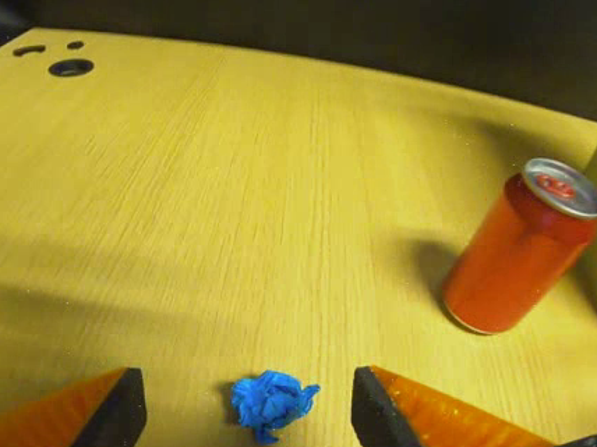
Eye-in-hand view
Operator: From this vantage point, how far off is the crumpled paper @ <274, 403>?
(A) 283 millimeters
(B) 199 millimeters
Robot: (B)
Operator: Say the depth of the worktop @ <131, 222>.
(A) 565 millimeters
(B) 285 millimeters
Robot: (B)
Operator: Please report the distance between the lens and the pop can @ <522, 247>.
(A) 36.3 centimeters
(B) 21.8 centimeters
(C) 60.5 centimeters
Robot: (B)
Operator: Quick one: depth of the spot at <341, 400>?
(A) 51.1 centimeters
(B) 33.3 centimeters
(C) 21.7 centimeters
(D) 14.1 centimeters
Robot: (C)
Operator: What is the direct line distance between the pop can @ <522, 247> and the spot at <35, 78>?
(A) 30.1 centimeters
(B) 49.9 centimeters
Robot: (B)
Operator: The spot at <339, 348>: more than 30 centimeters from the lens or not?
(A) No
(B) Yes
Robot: (A)
